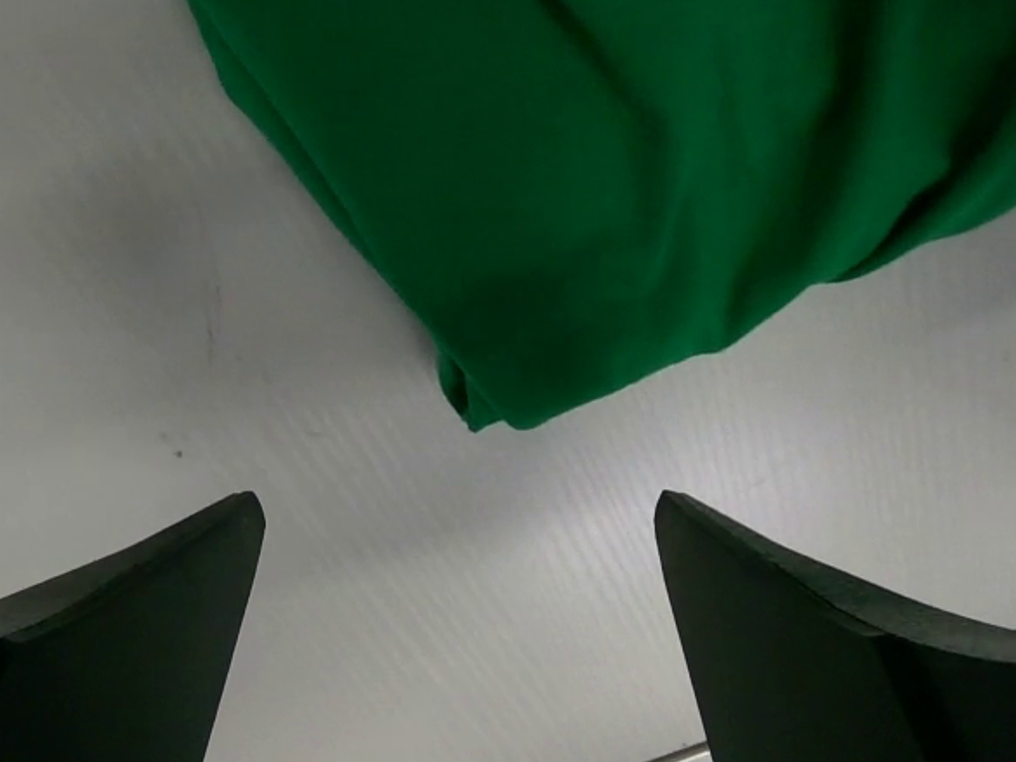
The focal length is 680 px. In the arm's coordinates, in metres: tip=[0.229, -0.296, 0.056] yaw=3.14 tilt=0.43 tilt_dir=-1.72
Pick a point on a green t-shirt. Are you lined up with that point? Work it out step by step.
Green t-shirt: pixel (593, 186)
Spot straight below the gripper: (447, 415)
Gap right in the image ≈ 0.030 m
Gap up in the image ≈ 0.064 m
Image right, in the arm's axes = (cos(yaw), sin(yaw)) = (cos(3.14), sin(3.14)) = (-1.000, 0.002)
Image up, in the arm's axes = (-sin(yaw), cos(yaw)) = (-0.002, -1.000)
Move = gap right · image right + gap up · image up = 0.030 · (-1.000, 0.002) + 0.064 · (-0.002, -1.000) = (-0.030, -0.064) m
Goal = tip + move = (0.229, -0.296) + (-0.030, -0.064) = (0.199, -0.360) m
Length of the move = √((-0.030)² + (-0.064)²) = 0.071 m
Lined up (within 0.02 m)? 0.071 ≥ 0.02, so no
